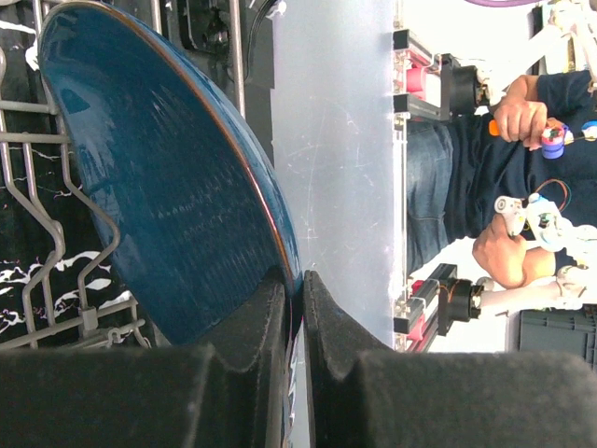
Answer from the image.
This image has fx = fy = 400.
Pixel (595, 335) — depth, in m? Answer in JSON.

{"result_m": 1.911}

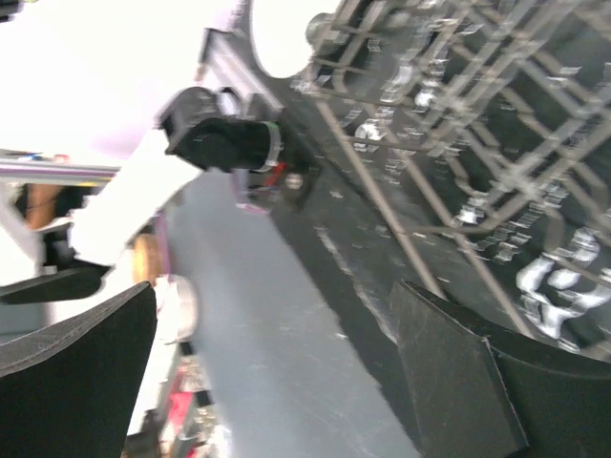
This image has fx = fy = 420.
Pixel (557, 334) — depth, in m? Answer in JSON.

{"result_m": 0.274}

